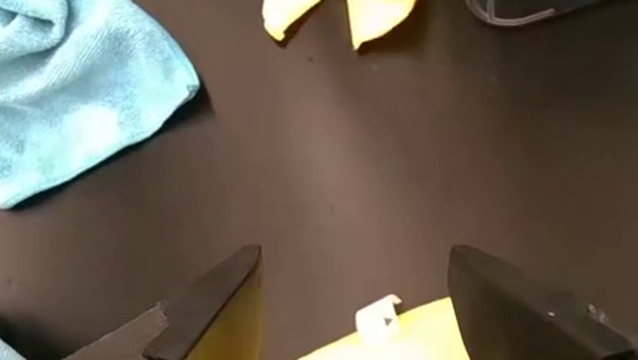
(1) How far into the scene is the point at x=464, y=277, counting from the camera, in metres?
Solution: About 0.098 metres from the camera.
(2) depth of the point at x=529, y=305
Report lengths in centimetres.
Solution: 7.4 centimetres, roughly.
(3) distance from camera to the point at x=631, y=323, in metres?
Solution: 0.213 metres, roughly.
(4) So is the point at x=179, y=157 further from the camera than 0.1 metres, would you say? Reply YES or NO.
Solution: YES
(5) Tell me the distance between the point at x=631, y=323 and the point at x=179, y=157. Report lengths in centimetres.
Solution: It comes to 27.3 centimetres.
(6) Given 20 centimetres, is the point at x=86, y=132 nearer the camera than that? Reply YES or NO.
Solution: NO
